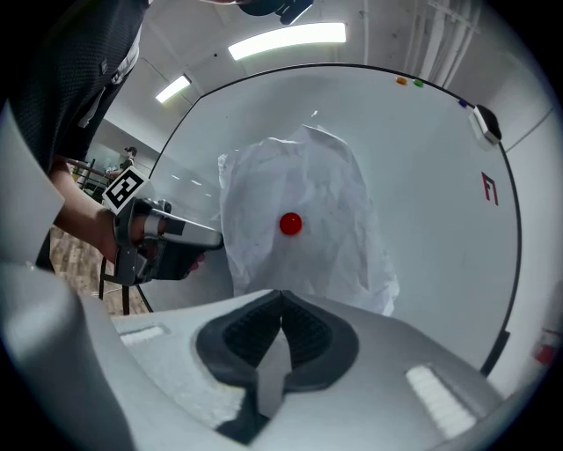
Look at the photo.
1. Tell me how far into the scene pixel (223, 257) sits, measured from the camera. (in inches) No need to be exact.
8 inches
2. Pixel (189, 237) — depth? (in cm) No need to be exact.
14 centimetres
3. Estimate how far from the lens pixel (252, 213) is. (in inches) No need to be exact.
8 inches
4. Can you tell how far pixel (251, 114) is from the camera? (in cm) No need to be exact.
27 centimetres
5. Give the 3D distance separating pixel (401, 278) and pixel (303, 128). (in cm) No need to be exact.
26 centimetres
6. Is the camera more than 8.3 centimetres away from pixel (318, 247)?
Yes
